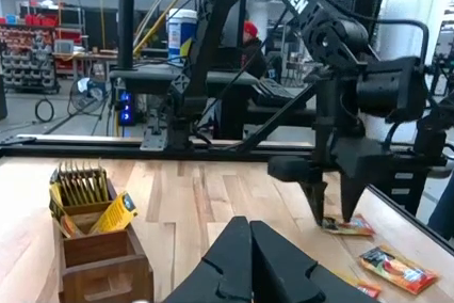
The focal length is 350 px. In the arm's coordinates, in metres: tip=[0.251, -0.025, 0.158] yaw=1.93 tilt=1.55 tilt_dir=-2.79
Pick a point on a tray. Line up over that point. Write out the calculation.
Tray: at (101, 248)
Going straight down, the gripper lands: below the image
Gap right in the image ≈ -0.132 m
Gap up in the image ≈ 0.227 m
Image right, in the arm's axes = (cos(yaw), sin(yaw)) = (cos(1.93), sin(1.93)) = (-0.352, 0.936)
Image up, in the arm's axes = (-sin(yaw), cos(yaw)) = (-0.936, -0.352)
Move = gap right · image right + gap up · image up = -0.132 · (-0.352, 0.936) + 0.227 · (-0.936, -0.352) = (-0.166, -0.203) m
Target = tip + move = (0.251, -0.025) + (-0.166, -0.203) = (0.085, -0.228) m
Distance to move = √((-0.166)² + (-0.203)²) = 0.262 m
Lined up already (within 0.02 m)? 0.262 ≥ 0.02, so no
